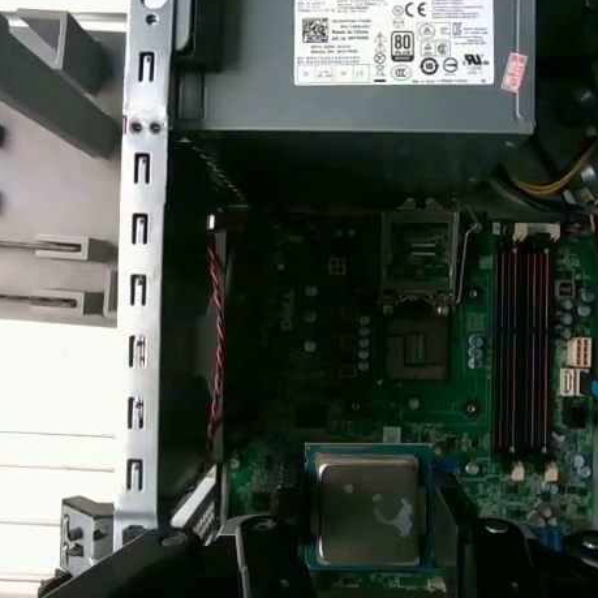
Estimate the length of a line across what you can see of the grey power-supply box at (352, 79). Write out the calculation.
Physical size ≈ 13.6 cm
Endpoints: (183, 79), (533, 79)
Size in the image = 533 - 183 = 350 px
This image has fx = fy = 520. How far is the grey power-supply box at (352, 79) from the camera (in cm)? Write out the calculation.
Distance from the camera = focal length · physical size / size in the image = 520 · 13.6 / 350 = 20.2 cm
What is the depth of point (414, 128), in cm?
19.9
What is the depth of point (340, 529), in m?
0.148
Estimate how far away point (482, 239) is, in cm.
33.7
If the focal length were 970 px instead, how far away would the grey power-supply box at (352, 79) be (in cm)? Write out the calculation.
Distance from the camera = focal length · physical size / size in the image = 970 · 13.6 / 350 = 37.7 cm
